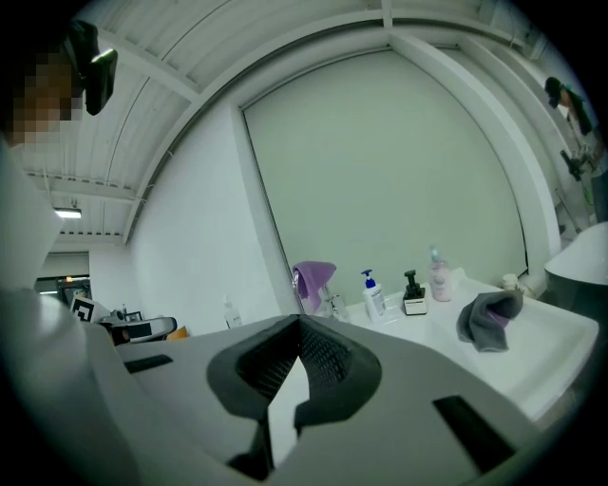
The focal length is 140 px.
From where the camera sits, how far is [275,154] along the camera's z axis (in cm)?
84.2

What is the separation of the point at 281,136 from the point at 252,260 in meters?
0.835

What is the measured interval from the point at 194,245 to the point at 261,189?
59.1cm

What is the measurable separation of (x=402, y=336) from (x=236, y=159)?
108.0 cm

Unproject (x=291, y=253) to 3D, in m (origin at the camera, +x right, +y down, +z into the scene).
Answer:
(-0.055, 0.046, 0.808)

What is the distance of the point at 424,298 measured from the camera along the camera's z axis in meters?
0.332

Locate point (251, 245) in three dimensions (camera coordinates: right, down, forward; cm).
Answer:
(-23.8, -0.2, 66.8)

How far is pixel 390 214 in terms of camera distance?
626 millimetres

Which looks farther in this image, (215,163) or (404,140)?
(215,163)

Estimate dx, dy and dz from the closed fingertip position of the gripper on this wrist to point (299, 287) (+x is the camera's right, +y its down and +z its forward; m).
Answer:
(0.003, 0.066, 0.297)

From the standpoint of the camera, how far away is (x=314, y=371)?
0.257ft

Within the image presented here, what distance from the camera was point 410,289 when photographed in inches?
14.79

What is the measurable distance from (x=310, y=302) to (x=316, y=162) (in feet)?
2.404

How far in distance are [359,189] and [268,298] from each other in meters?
0.697

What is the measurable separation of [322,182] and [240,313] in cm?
82.7

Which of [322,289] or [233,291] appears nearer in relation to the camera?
[322,289]

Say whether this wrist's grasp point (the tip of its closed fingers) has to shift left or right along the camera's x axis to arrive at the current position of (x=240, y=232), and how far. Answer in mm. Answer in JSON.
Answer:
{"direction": "left", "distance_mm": 295}

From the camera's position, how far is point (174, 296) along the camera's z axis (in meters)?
0.967

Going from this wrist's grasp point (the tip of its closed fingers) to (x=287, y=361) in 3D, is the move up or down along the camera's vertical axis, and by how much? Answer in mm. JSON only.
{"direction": "down", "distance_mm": 31}

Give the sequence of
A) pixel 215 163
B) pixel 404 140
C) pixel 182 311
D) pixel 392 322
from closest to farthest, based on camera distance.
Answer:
pixel 392 322 → pixel 404 140 → pixel 215 163 → pixel 182 311

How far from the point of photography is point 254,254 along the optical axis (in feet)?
2.172

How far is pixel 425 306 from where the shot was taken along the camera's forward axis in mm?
329

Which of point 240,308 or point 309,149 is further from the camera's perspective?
point 309,149

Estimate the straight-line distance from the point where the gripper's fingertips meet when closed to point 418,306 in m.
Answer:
0.450

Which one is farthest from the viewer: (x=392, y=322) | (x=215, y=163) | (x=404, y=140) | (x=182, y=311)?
(x=182, y=311)

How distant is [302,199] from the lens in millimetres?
783

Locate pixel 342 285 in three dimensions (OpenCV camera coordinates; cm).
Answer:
(21.4, 20.3, 71.0)
